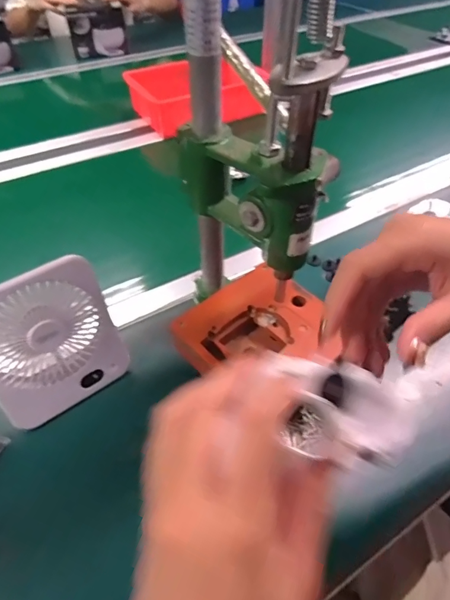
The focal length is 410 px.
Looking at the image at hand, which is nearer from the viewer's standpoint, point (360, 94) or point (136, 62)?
point (360, 94)

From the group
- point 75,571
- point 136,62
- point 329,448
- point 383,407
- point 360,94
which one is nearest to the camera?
point 329,448

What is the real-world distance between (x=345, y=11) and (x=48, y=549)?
195.5 centimetres

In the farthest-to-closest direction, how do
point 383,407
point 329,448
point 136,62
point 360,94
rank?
point 136,62 → point 360,94 → point 383,407 → point 329,448

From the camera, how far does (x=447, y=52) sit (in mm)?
1192

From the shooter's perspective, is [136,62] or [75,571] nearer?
[75,571]

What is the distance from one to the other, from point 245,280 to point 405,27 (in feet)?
4.957

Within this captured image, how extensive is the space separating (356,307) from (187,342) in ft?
0.825

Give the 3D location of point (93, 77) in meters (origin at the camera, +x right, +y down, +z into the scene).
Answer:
(-0.408, -0.707, 1.219)

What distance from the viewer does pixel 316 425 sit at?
195 millimetres

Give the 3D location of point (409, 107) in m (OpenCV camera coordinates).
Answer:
(0.534, -0.565, 1.112)

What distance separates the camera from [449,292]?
226 millimetres

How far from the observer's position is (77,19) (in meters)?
1.086

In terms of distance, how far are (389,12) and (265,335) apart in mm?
1709

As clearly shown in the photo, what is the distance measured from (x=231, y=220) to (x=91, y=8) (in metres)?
1.136

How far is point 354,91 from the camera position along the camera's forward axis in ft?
3.362

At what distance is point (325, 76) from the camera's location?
0.797ft

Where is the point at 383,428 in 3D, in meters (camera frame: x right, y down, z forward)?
(0.079, 0.061, 0.209)

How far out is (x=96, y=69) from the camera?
118.5cm

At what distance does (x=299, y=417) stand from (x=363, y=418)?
0.038 m

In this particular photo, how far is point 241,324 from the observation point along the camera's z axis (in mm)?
475

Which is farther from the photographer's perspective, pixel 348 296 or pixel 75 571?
pixel 75 571

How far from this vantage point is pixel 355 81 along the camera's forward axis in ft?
3.434
